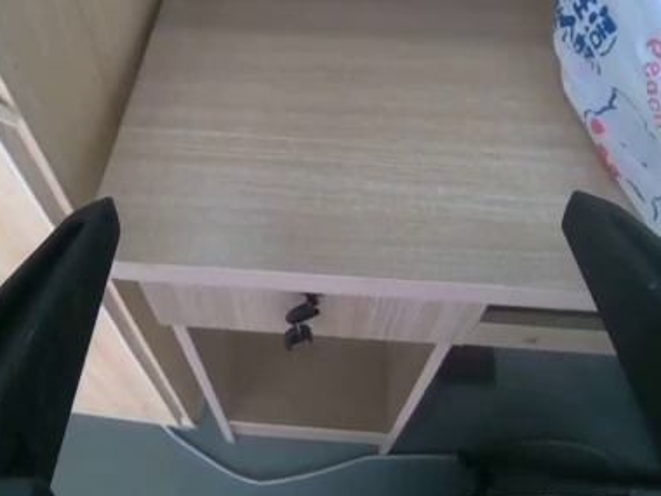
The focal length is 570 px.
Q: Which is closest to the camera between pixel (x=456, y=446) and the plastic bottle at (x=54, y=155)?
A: not visible
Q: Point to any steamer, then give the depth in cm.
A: not visible
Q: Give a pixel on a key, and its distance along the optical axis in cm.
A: (x=296, y=317), 43.8 cm
